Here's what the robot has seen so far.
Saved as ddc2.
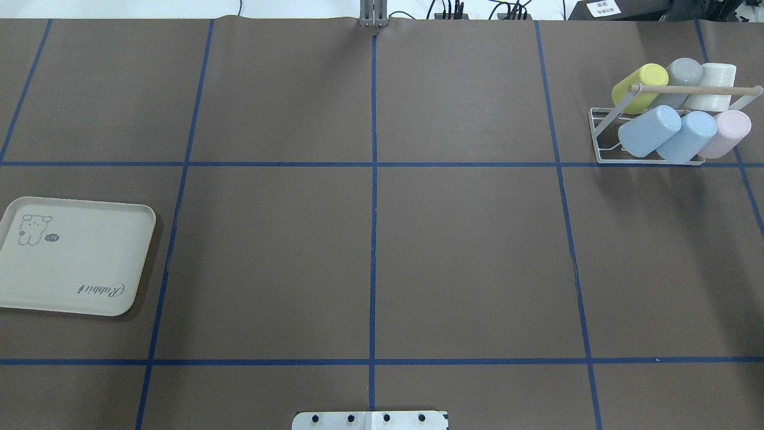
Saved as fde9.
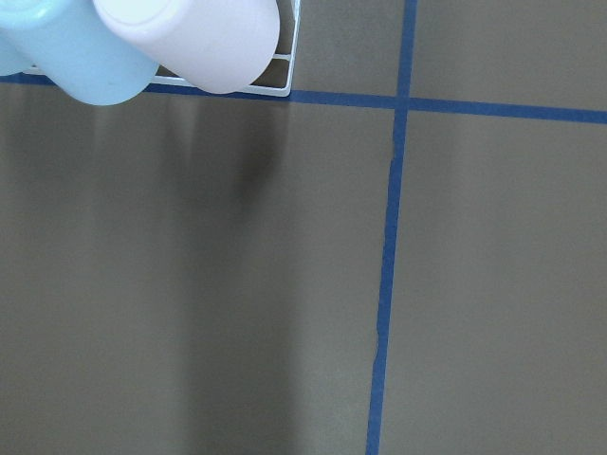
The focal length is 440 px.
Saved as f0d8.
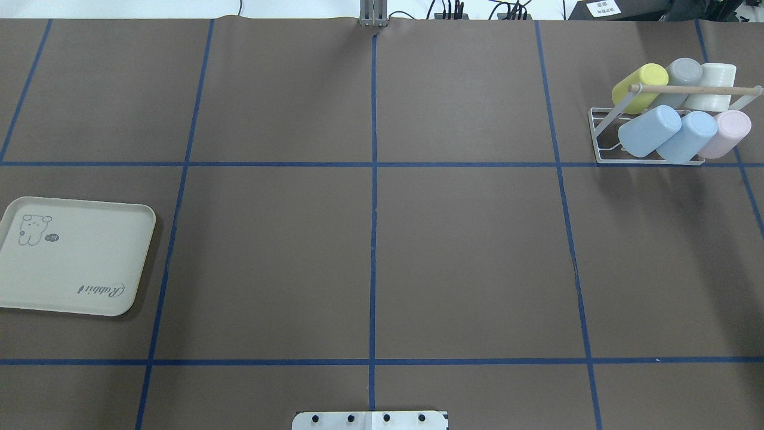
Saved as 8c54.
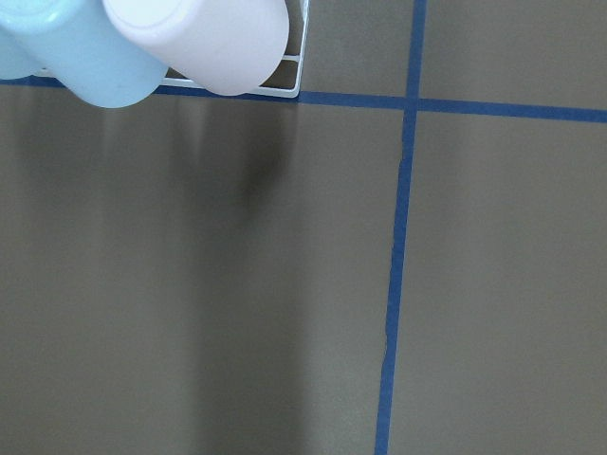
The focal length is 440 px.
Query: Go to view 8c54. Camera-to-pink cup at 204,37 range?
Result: Approximately 20.6 centimeters
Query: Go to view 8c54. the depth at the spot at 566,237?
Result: Approximately 33.3 centimeters
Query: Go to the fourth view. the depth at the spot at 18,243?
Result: Approximately 36.3 centimeters
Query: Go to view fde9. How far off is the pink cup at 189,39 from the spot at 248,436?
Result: Approximately 29.0 centimeters
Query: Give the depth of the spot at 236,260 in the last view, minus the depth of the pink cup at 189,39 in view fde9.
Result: 14.3 centimeters
